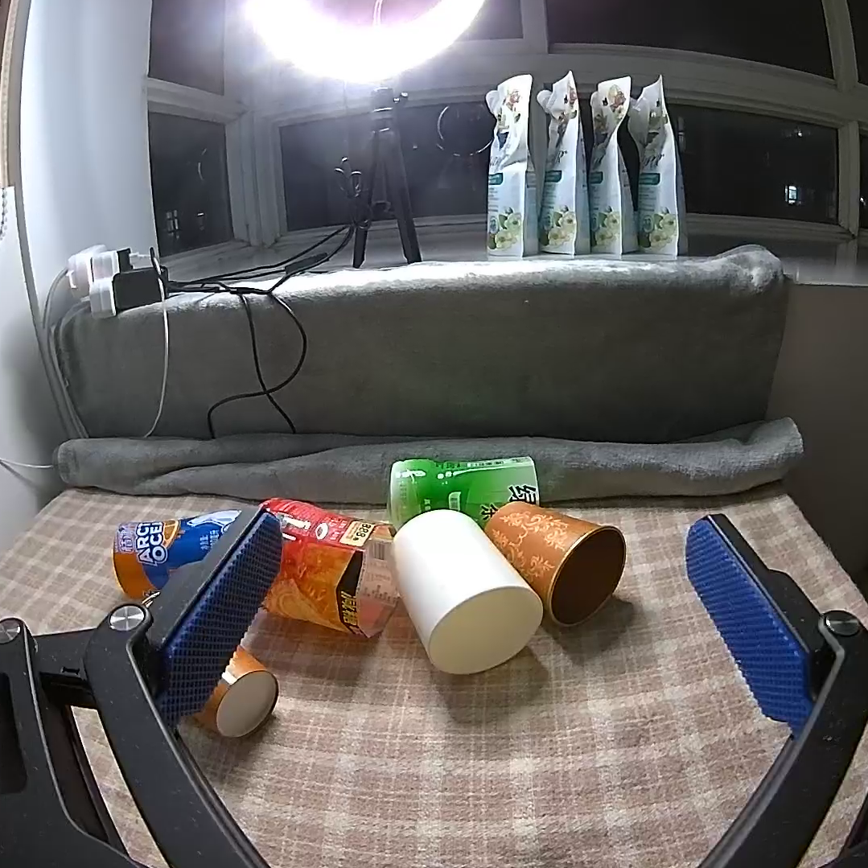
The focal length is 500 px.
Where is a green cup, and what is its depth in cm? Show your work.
Location: (464, 489)
Opposite edges: (387, 494), (538, 492)
Size in pixels = √((538 − 387)² + (494 − 492)²) = 151 px
Actual size ≈ 11.8 cm
Distance from the camera = focal length × actual size / size in pixels = 500 × 11.8 / 151 = 39.1 cm
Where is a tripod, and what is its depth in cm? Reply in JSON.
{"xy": [382, 168], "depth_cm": 48.7}
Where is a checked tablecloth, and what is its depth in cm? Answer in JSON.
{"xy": [478, 767], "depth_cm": 20.7}
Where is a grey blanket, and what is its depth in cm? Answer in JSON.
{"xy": [350, 465], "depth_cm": 44.7}
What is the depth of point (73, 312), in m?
0.47
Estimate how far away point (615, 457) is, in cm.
42.0
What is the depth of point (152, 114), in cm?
71.1
